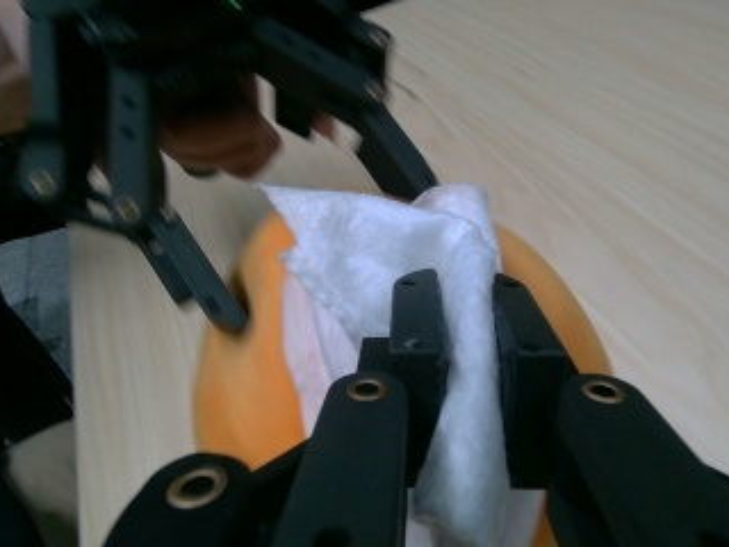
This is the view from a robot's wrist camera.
the toy at pixel (231, 386) depth from viewpoint:
10.6 cm.
depth to the spot at pixel (197, 117):
19.5 cm.
far object the spot at pixel (550, 49) vs the wipe at pixel (379, 249):
The spot at pixel (550, 49).
additional distance the spot at pixel (629, 131) beyond the spot at pixel (459, 311):
20.7 cm.
